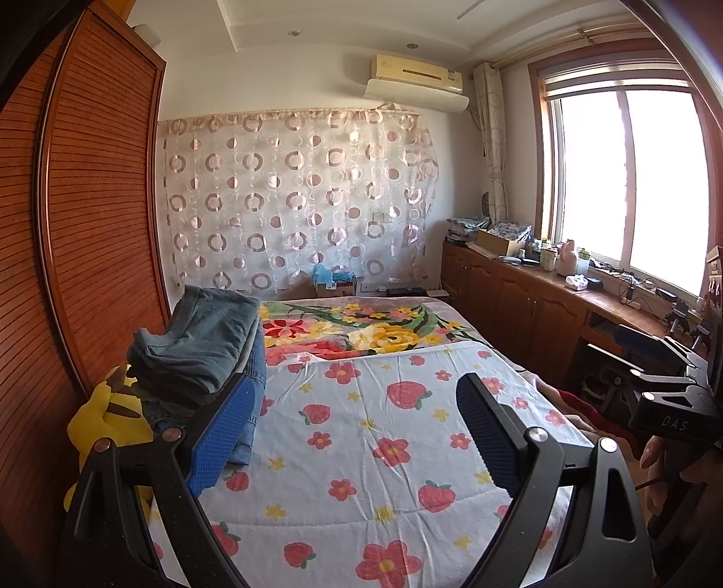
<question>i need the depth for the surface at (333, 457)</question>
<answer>Somewhere near 0.343 m.</answer>
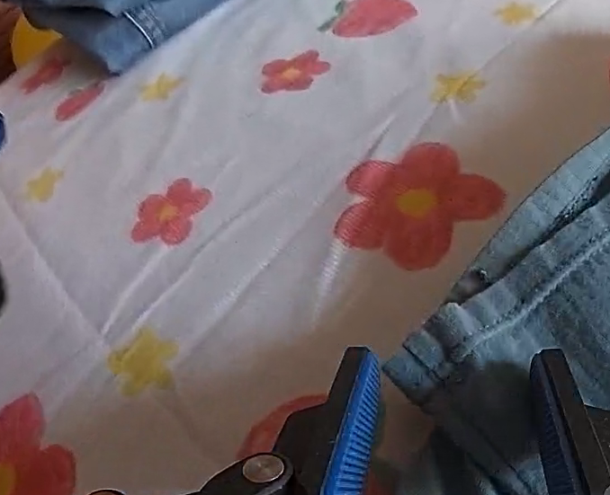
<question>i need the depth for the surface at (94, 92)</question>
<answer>Somewhere near 0.335 m.</answer>
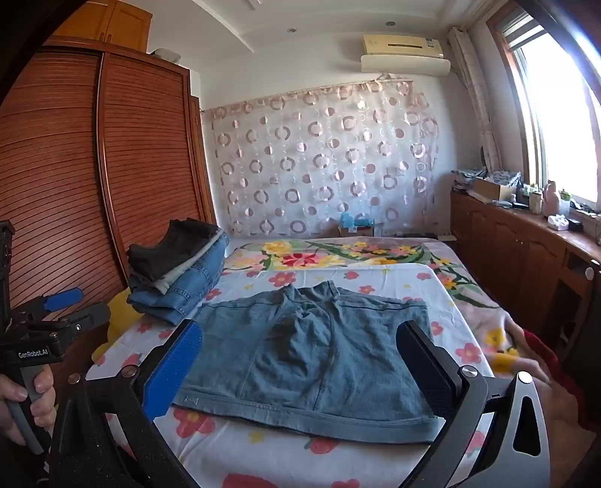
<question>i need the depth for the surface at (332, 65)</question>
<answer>Somewhere near 1.678 m.</answer>
